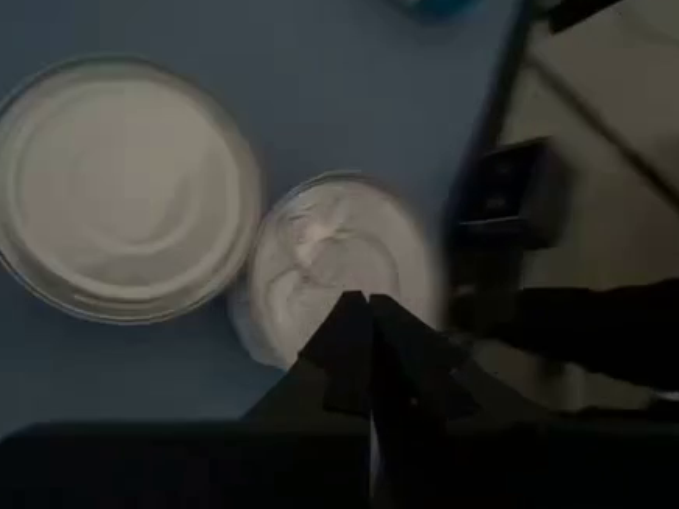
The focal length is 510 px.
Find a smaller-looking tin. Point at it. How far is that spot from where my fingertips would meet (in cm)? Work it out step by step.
Where the fingertips would meet: at (374, 321), depth ≈ 11.0 cm
Smaller-looking tin: at (332, 262), depth ≈ 19.1 cm
Ahead = object depth − fingertip depth = 19.1 − 11.0 = 8.1 cm
Right of the fingertips ≈ -0.8 cm
Down from the fingertips ≈ -0.8 cm
Straight-line distance = √(ahead² + right² + down²) = √(8.1² + (-0.8)² + (-0.8)²) = 8.2 cm
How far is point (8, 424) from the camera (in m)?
0.163
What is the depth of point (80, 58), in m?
0.187
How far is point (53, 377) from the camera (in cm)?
17.1
